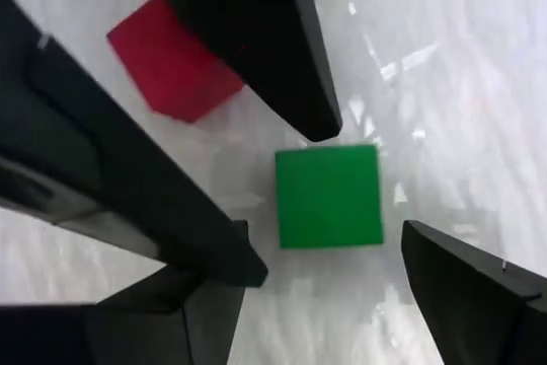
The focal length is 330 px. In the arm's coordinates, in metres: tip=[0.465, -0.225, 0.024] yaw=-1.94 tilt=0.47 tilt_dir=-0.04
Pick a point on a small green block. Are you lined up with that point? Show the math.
Small green block: pixel (328, 196)
Spot straight below the gripper: (322, 239)
Error right in the image ≈ 0.002 m
Error up in the image ≈ 0.014 m
Image right, in the arm's axes = (cos(yaw), sin(yaw)) = (cos(-1.94), sin(-1.94)) = (-0.361, -0.933)
Image up, in the arm's axes = (-sin(yaw), cos(yaw)) = (0.933, -0.361)
Move = error right × image right + error up × image up = 0.002 × (-0.361, -0.933) + 0.014 × (0.933, -0.361) = (0.012, -0.007) m
Target = tip + move = (0.465, -0.225) + (0.012, -0.007) = (0.477, -0.232) m
Length of the move = √(0.012² + (-0.007)²) = 0.014 m
Lined up (within 0.02 m)? 0.014 < 0.02, so yes
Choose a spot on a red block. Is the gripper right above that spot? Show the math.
Red block: pixel (174, 65)
Spot straight below the gripper: (322, 239)
Error right in the image ≈ -0.047 m
Error up in the image ≈ 0.056 m
Image right, in the arm's axes = (cos(yaw), sin(yaw)) = (cos(-1.94), sin(-1.94)) = (-0.361, -0.933)
Image up, in the arm's axes = (-sin(yaw), cos(yaw)) = (0.933, -0.361)
Move = error right × image right + error up × image up = -0.047 × (-0.361, -0.933) + 0.056 × (0.933, -0.361) = (0.069, 0.024) m
Target = tip + move = (0.465, -0.225) + (0.069, 0.024) = (0.534, -0.201) m
Length of the move = √(0.069² + 0.024²) = 0.073 m
Lined up (within 0.02 m)? 0.073 ≥ 0.02, so no
